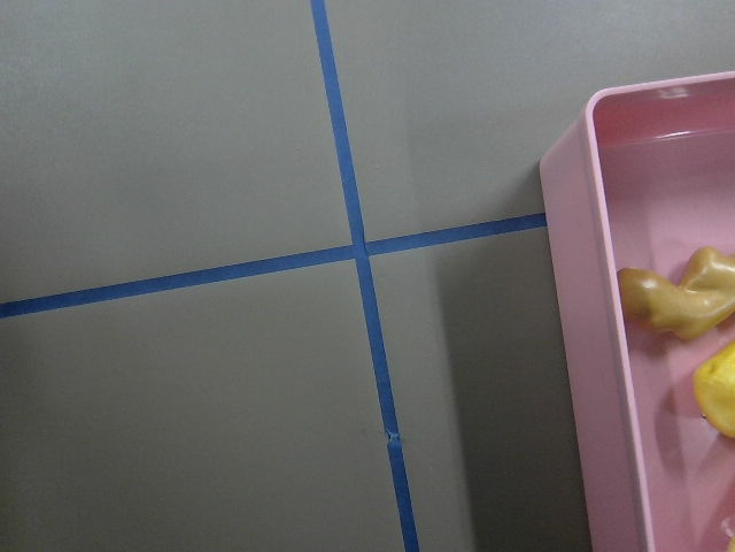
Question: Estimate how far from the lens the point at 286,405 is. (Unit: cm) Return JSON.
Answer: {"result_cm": 37.6}

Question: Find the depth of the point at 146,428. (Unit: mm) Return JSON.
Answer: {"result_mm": 373}

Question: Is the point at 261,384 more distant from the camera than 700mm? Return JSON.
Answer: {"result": false}

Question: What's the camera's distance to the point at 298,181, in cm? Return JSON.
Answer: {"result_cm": 37.7}

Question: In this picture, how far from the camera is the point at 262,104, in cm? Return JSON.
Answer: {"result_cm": 37.7}

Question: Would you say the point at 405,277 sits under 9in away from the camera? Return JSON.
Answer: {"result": false}

